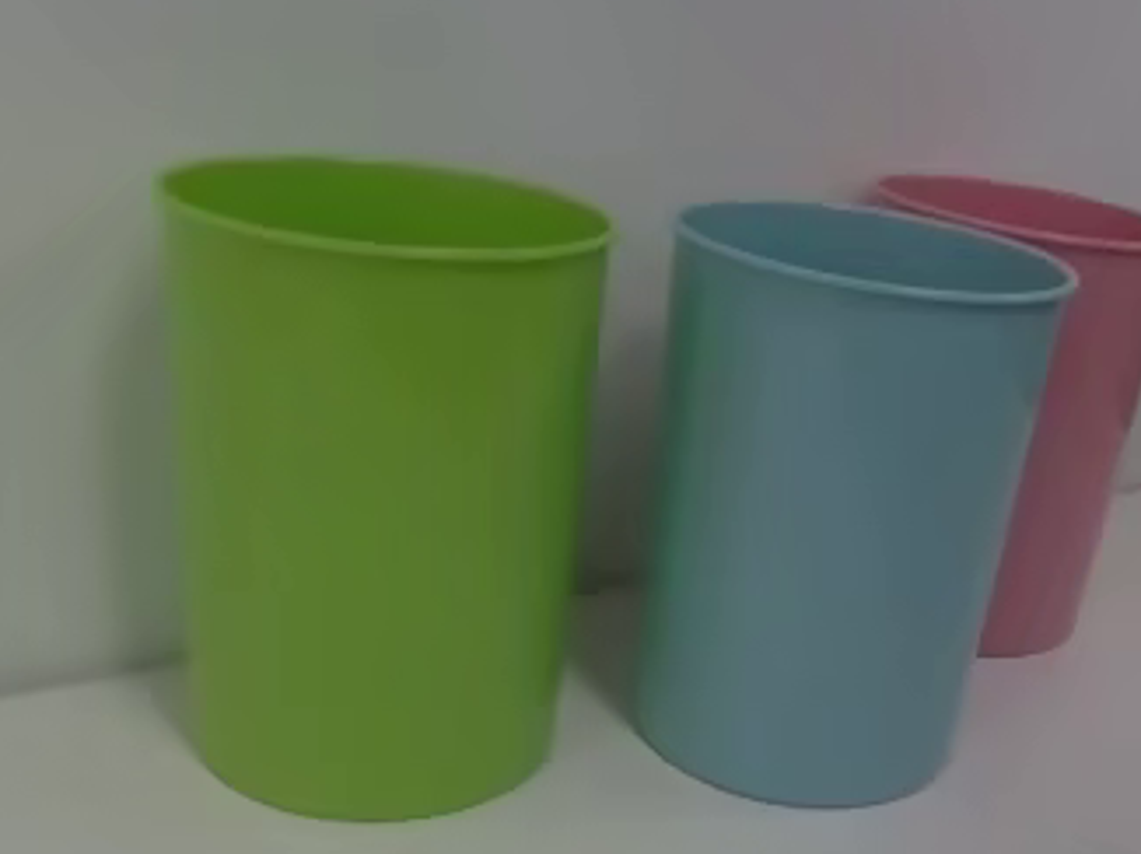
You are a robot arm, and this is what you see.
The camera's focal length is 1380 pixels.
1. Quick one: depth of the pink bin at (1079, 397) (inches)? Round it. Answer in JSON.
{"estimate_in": 25}
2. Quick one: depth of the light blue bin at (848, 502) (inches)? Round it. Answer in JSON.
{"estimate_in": 19}
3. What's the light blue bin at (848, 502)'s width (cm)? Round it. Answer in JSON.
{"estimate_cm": 14}
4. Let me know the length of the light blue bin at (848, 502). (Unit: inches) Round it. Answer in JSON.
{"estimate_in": 10}
